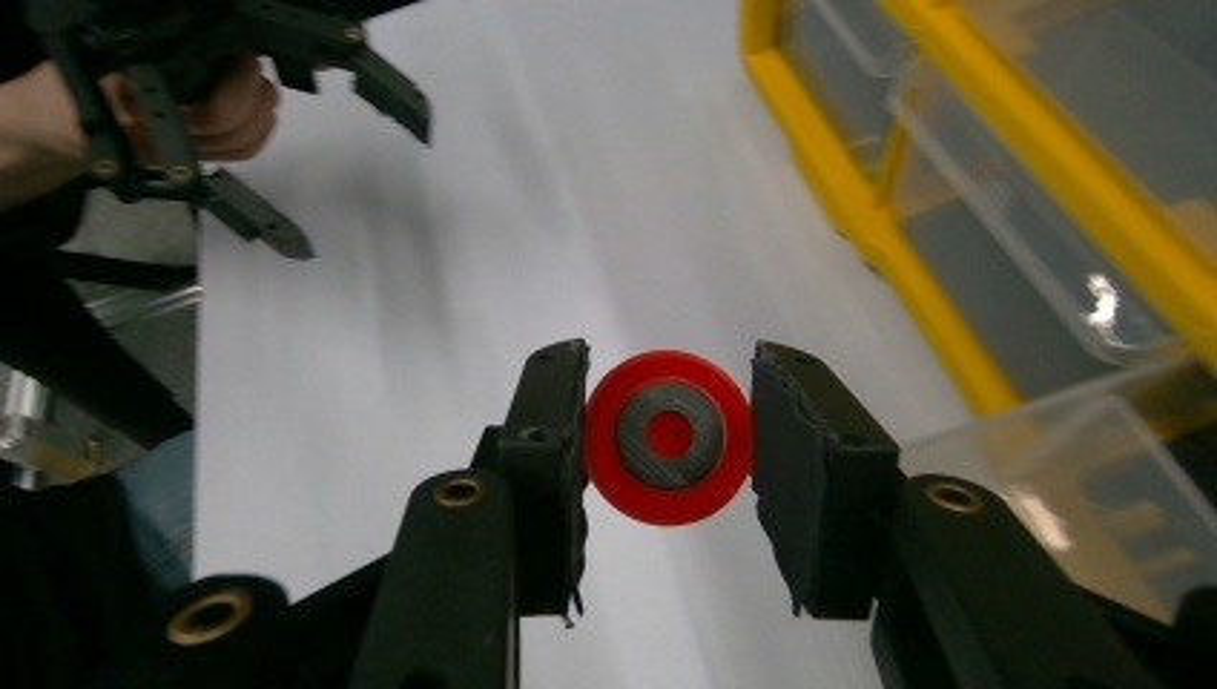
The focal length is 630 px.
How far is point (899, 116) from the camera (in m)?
0.219
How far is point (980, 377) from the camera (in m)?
0.232
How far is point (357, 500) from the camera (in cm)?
27.6
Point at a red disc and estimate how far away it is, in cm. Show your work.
Location: (655, 506)
Opposite edges: (668, 351), (668, 523)
Span in the image = 523 − 351 = 172 px
Real span ≈ 2.4 cm
Distance from the camera = focal length × real span ÷ span in the image = 630 × 2.4 ÷ 172 = 8.8 cm
